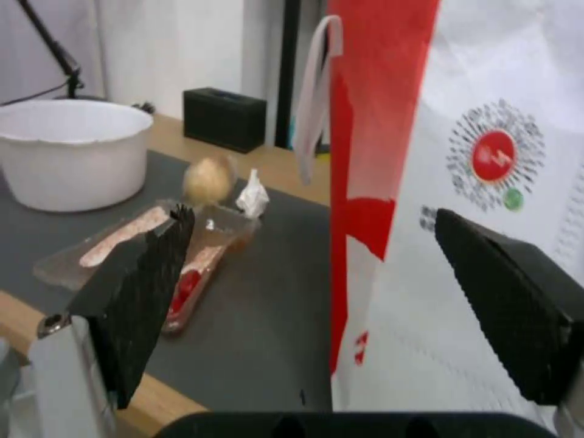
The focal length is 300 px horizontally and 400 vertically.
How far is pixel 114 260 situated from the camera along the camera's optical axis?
87 millimetres

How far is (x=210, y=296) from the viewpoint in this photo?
1.207 ft

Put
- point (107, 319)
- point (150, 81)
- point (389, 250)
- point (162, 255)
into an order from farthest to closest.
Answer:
point (150, 81) → point (389, 250) → point (162, 255) → point (107, 319)

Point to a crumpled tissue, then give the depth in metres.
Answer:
(252, 196), 0.508 metres

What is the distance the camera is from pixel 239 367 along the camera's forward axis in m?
0.30

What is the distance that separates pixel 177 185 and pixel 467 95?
0.53 metres

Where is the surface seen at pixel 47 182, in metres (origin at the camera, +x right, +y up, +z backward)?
(-0.357, 0.041, -0.426)

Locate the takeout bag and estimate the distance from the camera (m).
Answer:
[463,201], 0.173 m

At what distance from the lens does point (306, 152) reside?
0.952 feet

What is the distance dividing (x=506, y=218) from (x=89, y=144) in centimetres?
48.7

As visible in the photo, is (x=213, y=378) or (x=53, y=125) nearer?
(x=213, y=378)

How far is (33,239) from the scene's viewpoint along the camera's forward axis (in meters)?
0.40

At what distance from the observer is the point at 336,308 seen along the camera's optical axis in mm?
260

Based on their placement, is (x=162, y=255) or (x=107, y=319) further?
(x=162, y=255)

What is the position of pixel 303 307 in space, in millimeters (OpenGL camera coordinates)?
(13, -83, -374)

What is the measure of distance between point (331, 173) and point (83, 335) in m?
0.22

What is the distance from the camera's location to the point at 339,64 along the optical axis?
0.750 ft

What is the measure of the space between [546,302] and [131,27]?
1.14 metres

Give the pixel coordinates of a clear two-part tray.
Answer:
(205, 260)

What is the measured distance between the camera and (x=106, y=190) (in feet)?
1.52
